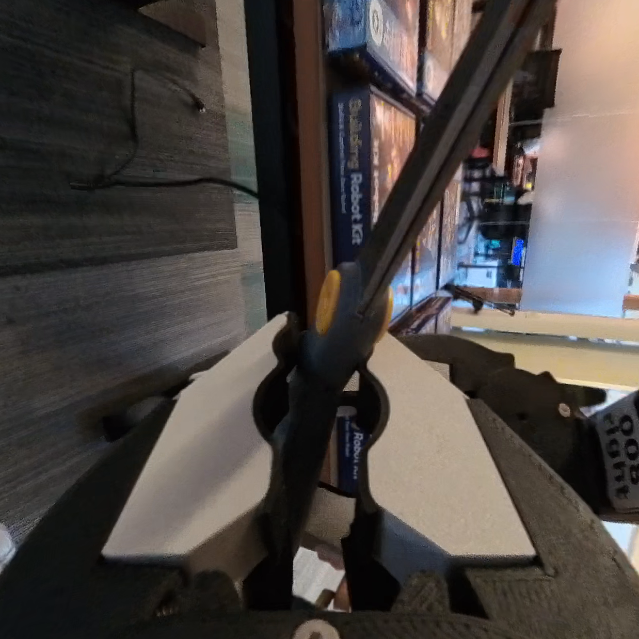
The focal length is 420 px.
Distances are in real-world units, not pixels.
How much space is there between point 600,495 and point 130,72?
4.338 ft

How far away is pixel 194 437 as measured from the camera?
0.274 ft

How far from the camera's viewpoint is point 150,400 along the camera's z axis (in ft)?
3.87

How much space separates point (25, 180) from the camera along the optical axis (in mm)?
905

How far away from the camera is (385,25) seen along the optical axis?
0.56 metres

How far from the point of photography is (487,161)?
334.3cm

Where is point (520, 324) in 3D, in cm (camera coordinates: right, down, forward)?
(204.5, 8.8, 420.4)

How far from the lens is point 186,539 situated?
0.208 ft

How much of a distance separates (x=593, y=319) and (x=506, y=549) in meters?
4.75

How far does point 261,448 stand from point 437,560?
37 mm

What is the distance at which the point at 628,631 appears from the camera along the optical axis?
50mm

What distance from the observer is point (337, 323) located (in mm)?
99

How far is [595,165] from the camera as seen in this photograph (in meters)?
3.99

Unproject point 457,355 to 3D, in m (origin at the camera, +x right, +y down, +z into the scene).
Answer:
(0.058, 0.017, 0.173)

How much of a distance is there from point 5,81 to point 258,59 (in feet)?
1.95

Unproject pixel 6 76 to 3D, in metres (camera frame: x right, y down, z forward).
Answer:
(-0.609, -0.464, 0.874)
